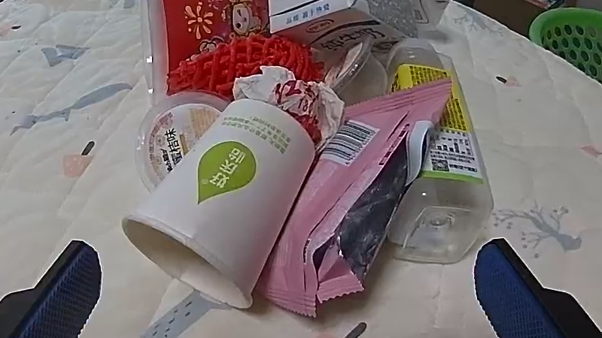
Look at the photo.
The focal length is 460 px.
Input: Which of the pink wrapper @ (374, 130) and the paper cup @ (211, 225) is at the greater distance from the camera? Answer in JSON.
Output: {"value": "pink wrapper"}
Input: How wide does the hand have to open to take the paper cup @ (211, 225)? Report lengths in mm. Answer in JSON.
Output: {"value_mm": 54}
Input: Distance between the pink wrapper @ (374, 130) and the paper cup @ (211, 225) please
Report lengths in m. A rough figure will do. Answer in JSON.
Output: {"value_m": 0.10}
